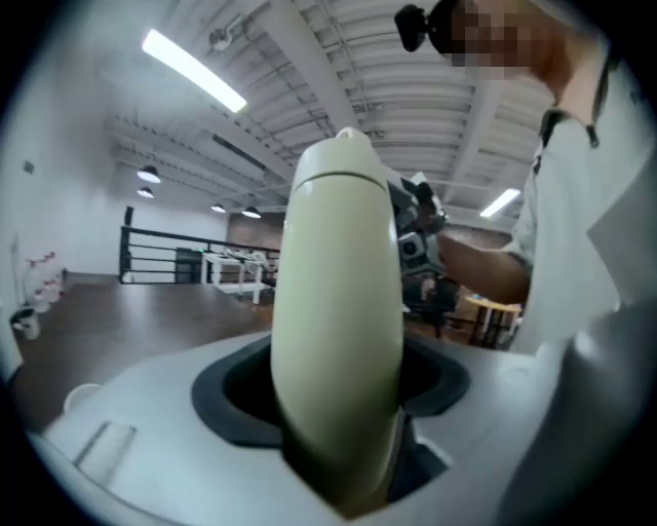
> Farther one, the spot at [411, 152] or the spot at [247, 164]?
the spot at [247, 164]
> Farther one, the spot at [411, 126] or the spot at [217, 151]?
the spot at [217, 151]
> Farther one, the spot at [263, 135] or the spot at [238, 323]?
the spot at [263, 135]
